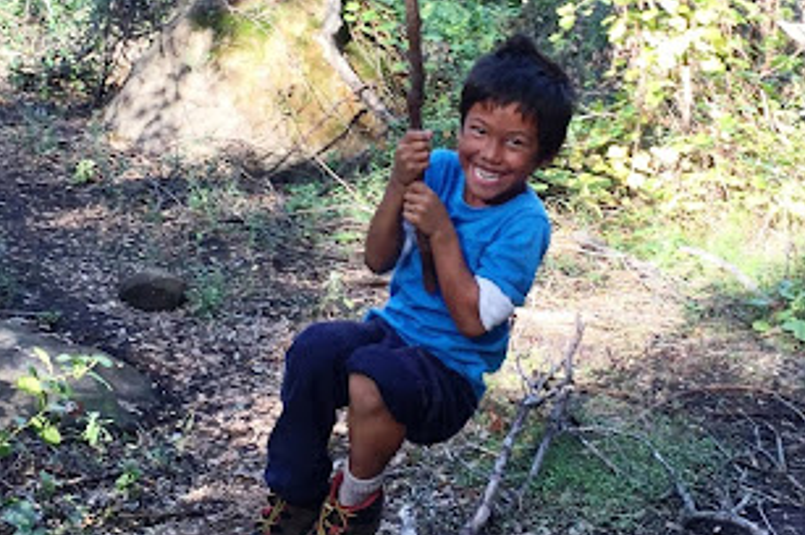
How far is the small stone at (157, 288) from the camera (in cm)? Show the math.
Opposite edges: (117, 290), (187, 290)
True span ≈ 30.2 cm
Span in the image = 187 − 117 = 70 px
Focal length ≈ 1260 px
Distance = focal length × true span / span in the image = 1260 × 30.2 / 70 = 543.6 cm
